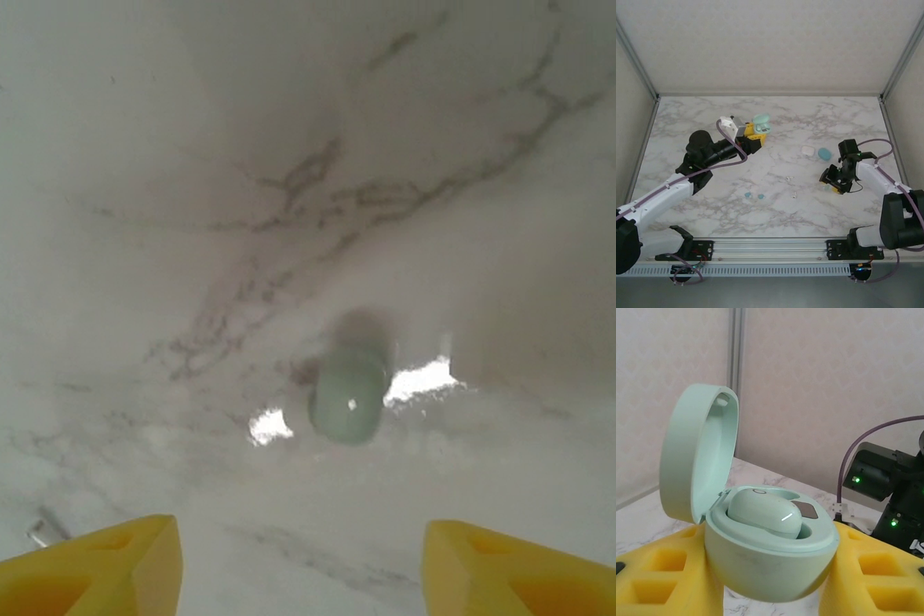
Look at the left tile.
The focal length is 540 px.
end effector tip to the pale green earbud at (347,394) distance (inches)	1.1
